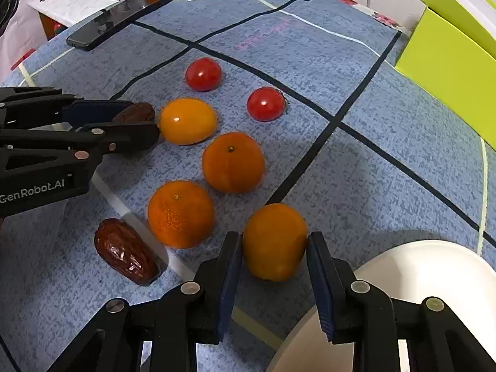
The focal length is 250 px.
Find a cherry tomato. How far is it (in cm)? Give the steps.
Pixel: (265, 104)
Edge pixels: (253, 117), (279, 91)
Apparent size = √((279 - 253)² + (117 - 91)²) = 37 px
Real size ≈ 2.7 cm
Depth = focal length · real size / apparent size = 250 · 2.7 / 37 = 18.2 cm
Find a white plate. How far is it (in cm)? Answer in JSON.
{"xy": [413, 272], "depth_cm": 13.2}
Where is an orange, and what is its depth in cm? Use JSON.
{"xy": [181, 210], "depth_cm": 11.4}
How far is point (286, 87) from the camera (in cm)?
20.8
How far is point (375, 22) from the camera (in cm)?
34.0
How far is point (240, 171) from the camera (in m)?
0.13
